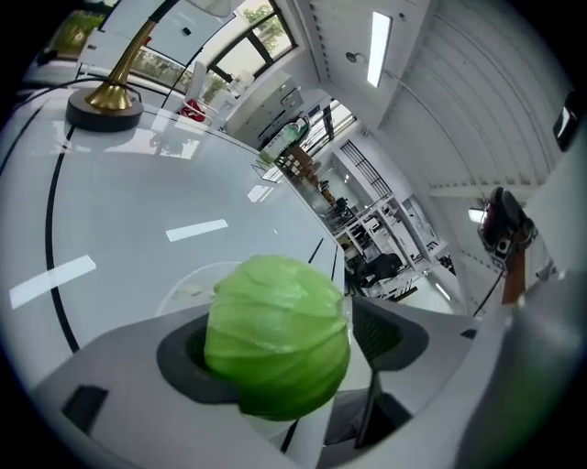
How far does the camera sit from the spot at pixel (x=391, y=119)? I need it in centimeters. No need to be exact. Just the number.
192

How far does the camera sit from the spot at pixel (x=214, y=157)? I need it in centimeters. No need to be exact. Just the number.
25

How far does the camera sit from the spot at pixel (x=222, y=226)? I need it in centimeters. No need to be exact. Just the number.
17

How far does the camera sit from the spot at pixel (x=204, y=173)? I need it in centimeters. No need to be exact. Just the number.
20

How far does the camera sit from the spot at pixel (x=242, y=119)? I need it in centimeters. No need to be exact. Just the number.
201

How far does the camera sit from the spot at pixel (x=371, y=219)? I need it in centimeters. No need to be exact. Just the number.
260

